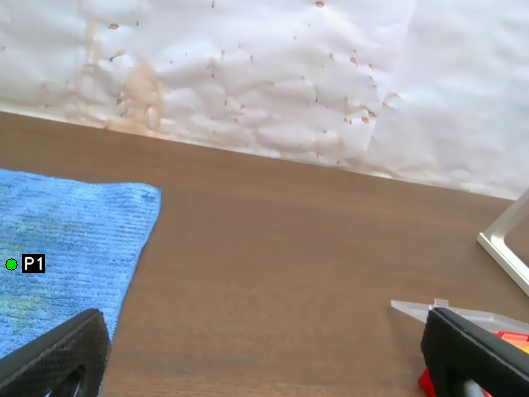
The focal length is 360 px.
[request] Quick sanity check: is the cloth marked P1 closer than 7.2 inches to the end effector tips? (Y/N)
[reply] N
